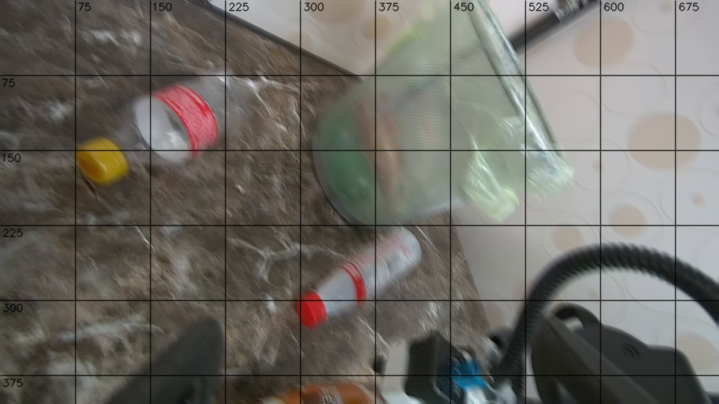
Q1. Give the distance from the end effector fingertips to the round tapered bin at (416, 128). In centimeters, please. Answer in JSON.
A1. {"answer_cm": 28.3}

